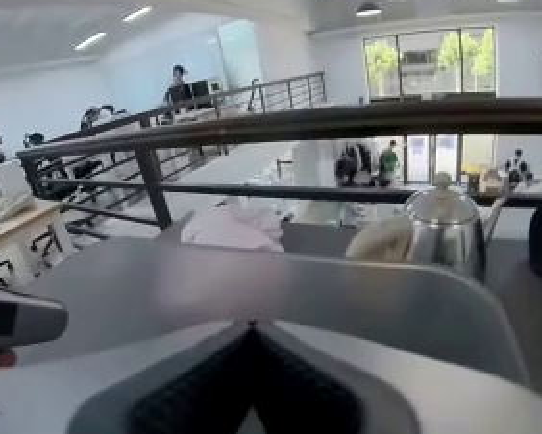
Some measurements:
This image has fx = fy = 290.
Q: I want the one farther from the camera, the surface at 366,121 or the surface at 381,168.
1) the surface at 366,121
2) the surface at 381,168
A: 2
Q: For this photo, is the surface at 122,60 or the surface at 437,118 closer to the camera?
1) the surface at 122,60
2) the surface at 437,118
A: 2
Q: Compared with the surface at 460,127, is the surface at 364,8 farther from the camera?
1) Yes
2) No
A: 1
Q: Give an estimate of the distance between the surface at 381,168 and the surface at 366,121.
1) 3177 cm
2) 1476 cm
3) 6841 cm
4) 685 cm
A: 4
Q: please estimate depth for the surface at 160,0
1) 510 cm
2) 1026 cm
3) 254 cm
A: 3
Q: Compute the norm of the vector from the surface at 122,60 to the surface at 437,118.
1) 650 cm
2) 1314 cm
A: 1
